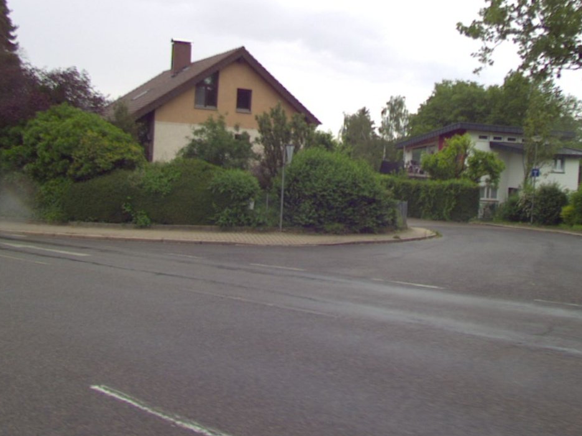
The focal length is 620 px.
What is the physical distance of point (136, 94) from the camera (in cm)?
4524

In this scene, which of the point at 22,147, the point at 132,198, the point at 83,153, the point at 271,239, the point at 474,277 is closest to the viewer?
the point at 474,277

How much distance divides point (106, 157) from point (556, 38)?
15778 millimetres

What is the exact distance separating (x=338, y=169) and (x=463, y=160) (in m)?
24.3

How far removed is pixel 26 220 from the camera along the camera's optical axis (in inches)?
974

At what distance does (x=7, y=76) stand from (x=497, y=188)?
32857 mm

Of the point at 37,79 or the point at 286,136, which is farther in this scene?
the point at 37,79

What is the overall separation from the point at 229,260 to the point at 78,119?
15.0 m

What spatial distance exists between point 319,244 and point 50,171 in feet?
36.0

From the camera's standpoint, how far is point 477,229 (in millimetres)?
32473

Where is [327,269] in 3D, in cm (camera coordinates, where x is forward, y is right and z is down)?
(1240, 72, 98)

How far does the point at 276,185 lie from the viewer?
25259 mm

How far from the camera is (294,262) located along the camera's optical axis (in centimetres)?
1414

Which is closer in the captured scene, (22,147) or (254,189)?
(254,189)

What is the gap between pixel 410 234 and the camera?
2631cm

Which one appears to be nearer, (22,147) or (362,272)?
(362,272)

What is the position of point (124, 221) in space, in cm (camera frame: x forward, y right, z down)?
(2180, -577, 12)

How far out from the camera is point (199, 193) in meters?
21.0

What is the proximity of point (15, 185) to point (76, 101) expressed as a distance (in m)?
5.70

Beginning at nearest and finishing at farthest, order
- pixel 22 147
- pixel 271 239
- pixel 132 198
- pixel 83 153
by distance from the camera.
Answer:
pixel 271 239
pixel 132 198
pixel 83 153
pixel 22 147

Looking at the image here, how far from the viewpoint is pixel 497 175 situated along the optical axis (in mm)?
36663

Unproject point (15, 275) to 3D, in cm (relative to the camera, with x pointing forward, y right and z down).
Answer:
(1084, -471, 95)

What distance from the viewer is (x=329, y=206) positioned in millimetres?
21399
